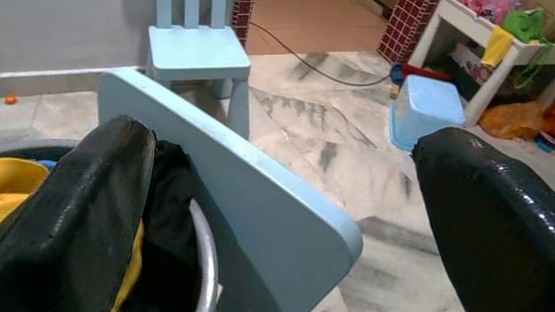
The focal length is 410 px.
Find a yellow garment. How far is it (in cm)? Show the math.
Position in the image: (499, 44)
Endpoints: (490, 67), (505, 30)
Size in pixels = sqrt((505 - 490)^2 + (67 - 30)^2) = 40 px
Real size: about 14.0 cm
Depth = focal length * real size / size in pixels = 410 * 14.0 / 40 = 143.5 cm
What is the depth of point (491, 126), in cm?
163.8
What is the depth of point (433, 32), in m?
1.78
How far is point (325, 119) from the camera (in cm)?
153.1
